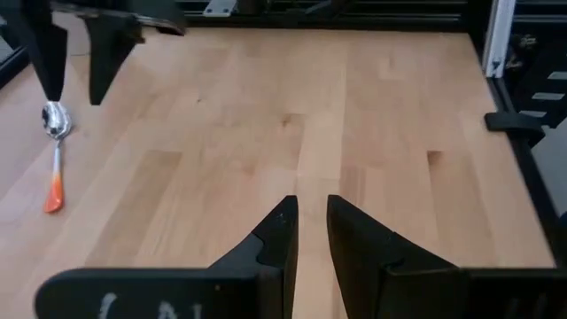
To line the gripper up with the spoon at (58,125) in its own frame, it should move 31.5 centimeters to the left and 2.7 centimeters down.
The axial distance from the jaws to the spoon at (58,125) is 27.5 centimeters.
